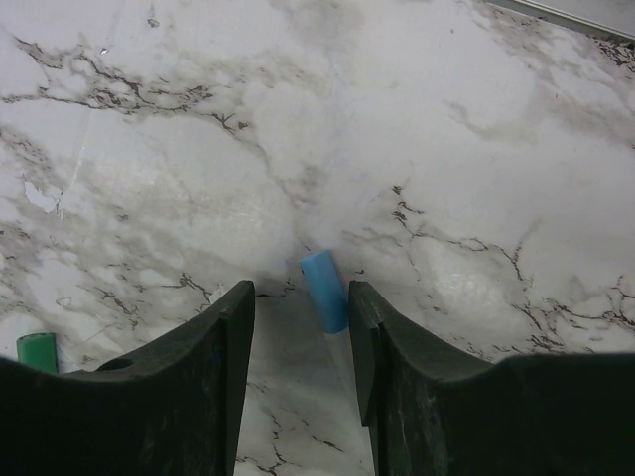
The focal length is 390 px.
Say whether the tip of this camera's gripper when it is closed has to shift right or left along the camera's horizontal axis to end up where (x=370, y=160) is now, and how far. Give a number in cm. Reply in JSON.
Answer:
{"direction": "right", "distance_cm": 2.7}

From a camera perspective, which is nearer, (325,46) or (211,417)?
(211,417)

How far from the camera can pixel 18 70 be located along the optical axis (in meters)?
0.156

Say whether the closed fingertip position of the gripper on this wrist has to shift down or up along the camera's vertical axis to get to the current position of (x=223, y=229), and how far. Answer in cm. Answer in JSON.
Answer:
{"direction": "up", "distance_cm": 2.2}

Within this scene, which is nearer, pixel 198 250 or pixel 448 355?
pixel 448 355

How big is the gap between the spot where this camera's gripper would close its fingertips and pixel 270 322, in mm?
22

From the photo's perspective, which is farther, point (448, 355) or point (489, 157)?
point (489, 157)

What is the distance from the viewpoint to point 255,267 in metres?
0.157

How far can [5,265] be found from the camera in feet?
0.529

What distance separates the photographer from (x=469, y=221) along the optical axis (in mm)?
152

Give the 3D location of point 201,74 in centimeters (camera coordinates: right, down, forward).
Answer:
(-4.6, -6.5, 15.3)

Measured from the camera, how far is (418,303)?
15.5 centimetres

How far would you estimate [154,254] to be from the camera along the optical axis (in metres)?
0.158

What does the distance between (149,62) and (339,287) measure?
0.117m

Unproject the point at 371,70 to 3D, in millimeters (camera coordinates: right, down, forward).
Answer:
(20, -65, 150)

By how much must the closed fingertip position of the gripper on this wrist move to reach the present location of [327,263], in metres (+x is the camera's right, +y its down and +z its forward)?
(0.010, -0.009, 0.003)

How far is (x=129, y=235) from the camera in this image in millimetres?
158

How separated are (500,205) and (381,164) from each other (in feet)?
0.161

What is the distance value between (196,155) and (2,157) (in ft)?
0.268

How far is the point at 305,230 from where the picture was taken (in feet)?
0.508

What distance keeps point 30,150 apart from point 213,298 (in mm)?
97

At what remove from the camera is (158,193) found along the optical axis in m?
0.157

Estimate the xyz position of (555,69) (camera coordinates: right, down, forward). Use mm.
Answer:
(90, -65, 147)

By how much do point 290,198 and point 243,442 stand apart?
103 mm

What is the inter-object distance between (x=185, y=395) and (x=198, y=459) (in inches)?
0.87
